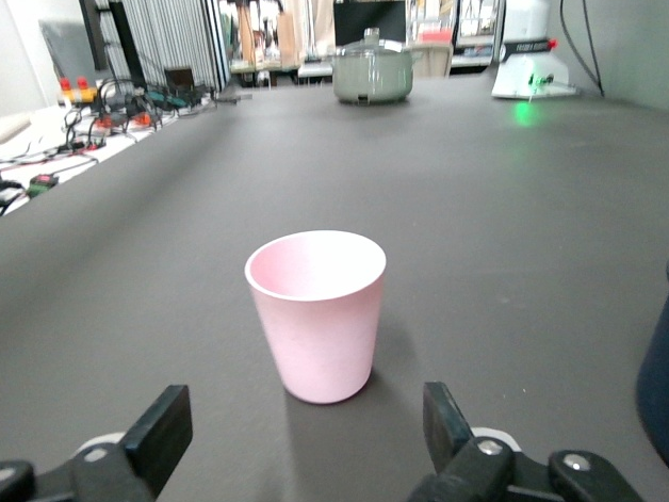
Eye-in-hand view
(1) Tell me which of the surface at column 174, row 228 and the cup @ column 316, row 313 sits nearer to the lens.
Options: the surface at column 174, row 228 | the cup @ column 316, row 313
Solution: the cup @ column 316, row 313
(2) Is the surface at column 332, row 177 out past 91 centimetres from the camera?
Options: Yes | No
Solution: No
